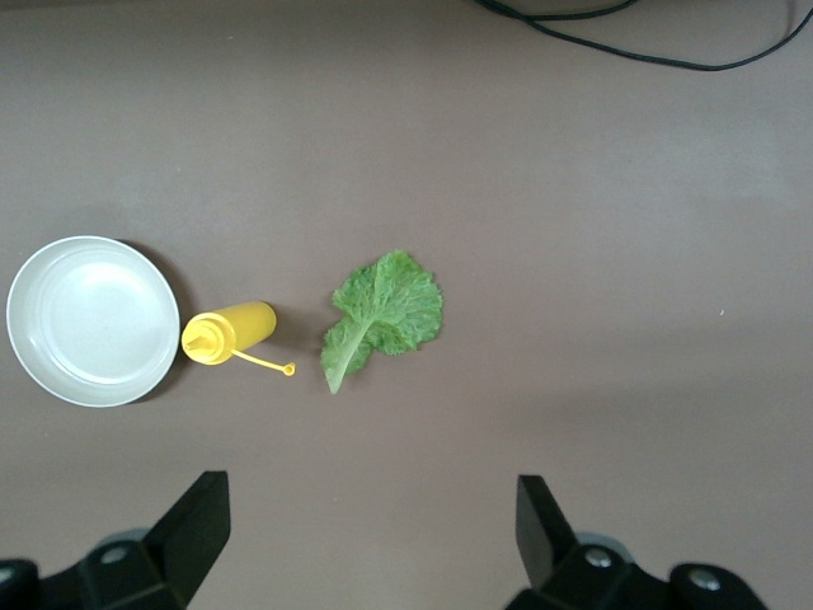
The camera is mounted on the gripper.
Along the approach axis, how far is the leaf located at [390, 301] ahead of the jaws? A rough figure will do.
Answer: 16 inches
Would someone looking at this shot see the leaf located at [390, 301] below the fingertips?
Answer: no
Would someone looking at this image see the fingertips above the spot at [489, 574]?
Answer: yes
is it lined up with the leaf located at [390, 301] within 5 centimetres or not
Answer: yes
